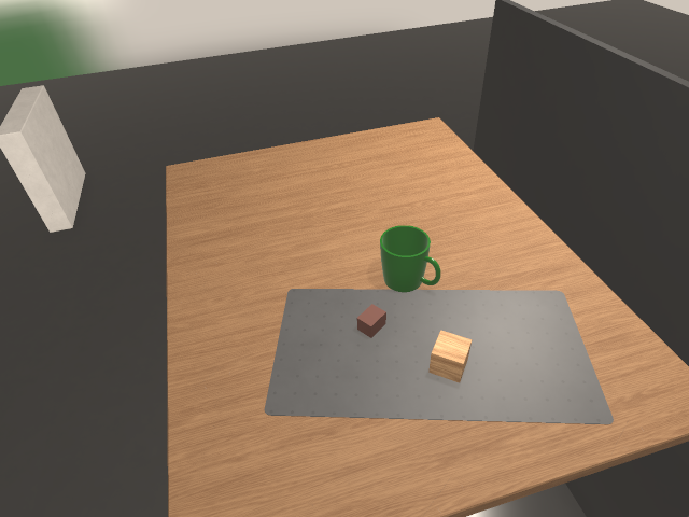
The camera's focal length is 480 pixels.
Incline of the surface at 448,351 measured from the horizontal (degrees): 1
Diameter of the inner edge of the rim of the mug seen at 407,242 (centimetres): 8.5
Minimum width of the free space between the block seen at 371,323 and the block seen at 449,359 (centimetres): 10.4
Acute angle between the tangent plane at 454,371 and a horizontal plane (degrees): 90
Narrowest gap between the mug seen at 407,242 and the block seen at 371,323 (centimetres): 7.3
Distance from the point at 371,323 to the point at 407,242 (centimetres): 19.9
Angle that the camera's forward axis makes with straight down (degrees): 48
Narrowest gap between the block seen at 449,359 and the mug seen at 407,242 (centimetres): 12.2
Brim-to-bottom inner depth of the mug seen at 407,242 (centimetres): 9.0
